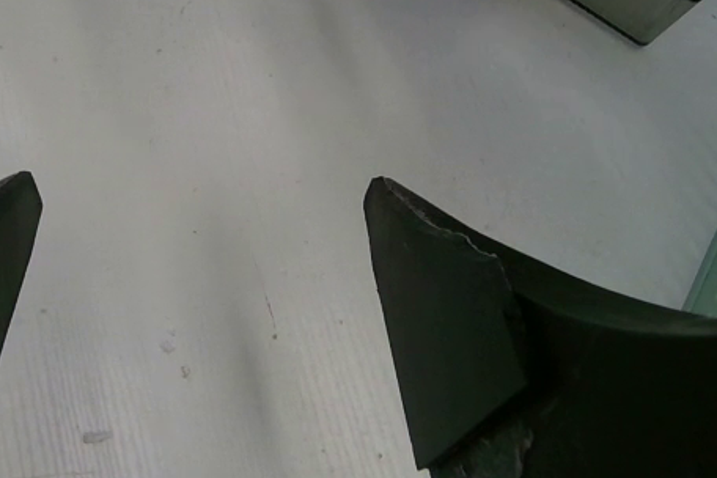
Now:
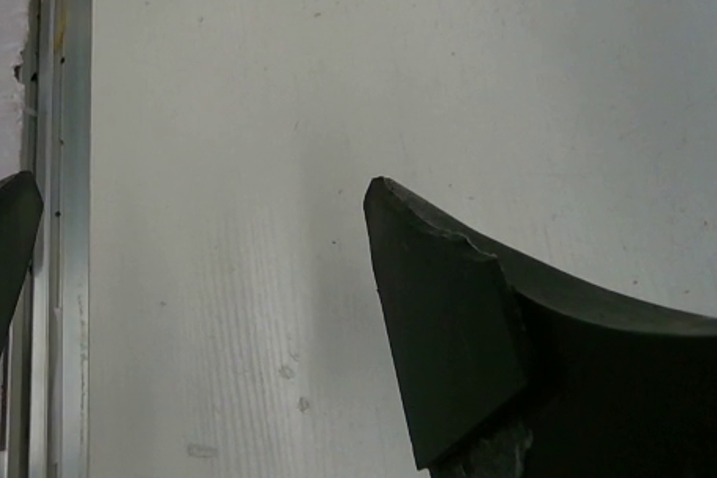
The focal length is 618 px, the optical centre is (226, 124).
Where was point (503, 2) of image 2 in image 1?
[302, 35]
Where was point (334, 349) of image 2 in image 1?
[206, 320]
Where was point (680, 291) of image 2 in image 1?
hidden
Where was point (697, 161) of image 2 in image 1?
[443, 136]
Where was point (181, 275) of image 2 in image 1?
[59, 282]
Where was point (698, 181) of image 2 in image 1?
[446, 150]
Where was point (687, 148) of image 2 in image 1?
[436, 129]
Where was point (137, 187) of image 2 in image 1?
hidden
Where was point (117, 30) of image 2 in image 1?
out of view
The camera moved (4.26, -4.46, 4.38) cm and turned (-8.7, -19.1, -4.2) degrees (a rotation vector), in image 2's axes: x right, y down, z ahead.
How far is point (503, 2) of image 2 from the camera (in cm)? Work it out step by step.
Same point in image 1: (302, 35)
Lens distortion: small
Corrected for the turn = (302, 35) rotated by (8.7, 19.1, 4.2) degrees = (548, -65)
Parallax in y = -65 − 2 = -67 px
Pixels from centre = -65 − 124 = -189 px
Depth = (focal length × move down − pixels from centre × move ahead) ÷ parallax = (618 × (-4.46) − (-189) × 4.38) ÷ (-67) = (-2756.28 − (-827.82)) ÷ (-67) = -1928.46 ÷ (-67) = 28.8 cm
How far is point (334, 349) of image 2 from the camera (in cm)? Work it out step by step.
Same point in image 1: (206, 320)
Lens distortion: small
Corrected for the turn = (206, 320) rotated by (8.7, 19.1, 4.2) degrees = (404, 232)
Parallax in y = 232 − 349 = -117 px
Pixels from centre = 232 − 124 = 108 px
Depth = (focal length × move down − pixels from centre × move ahead) ÷ parallax = (618 × (-4.46) − 108 × 4.38) ÷ (-117) = (-2756.28 − 473.04) ÷ (-117) = -3229.32 ÷ (-117) = 27.6 cm
